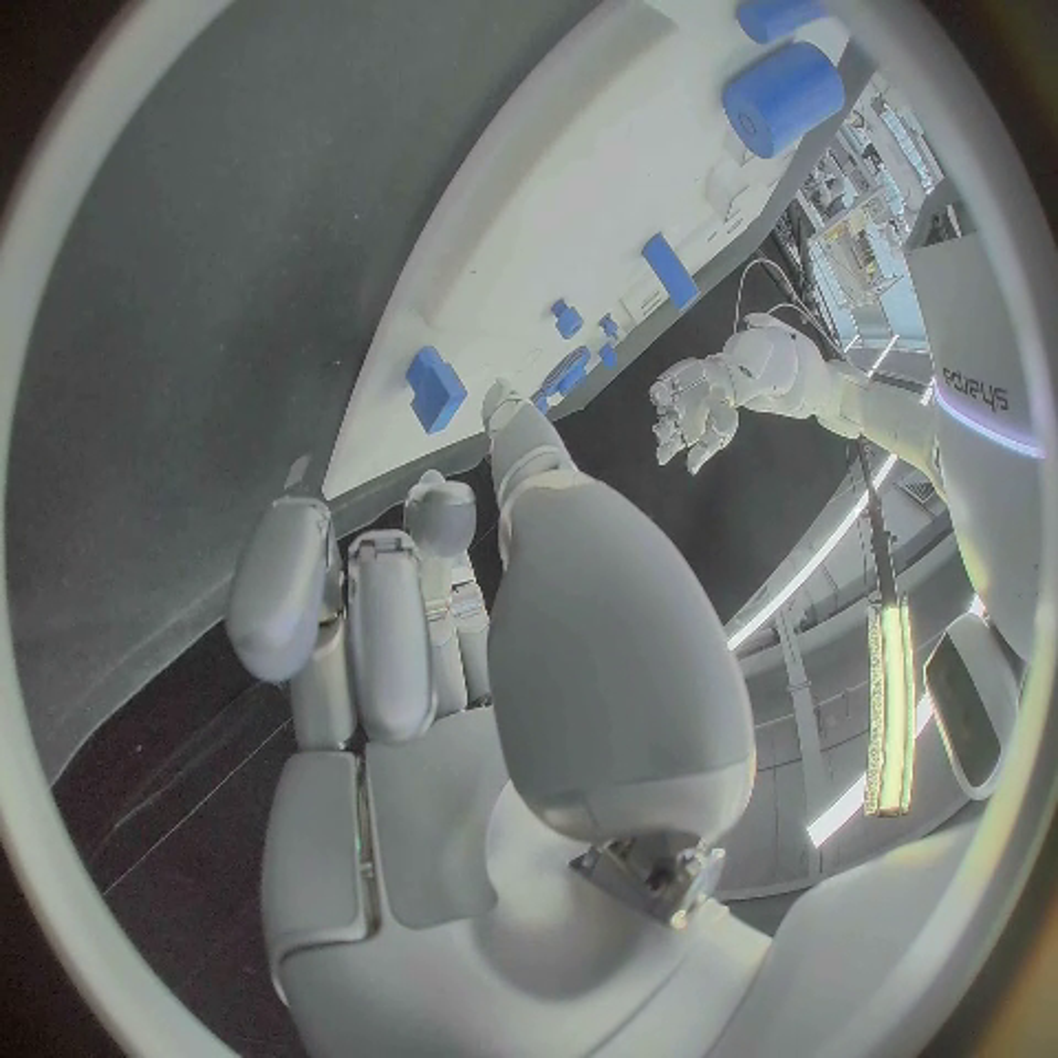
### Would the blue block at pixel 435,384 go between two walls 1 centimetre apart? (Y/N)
N

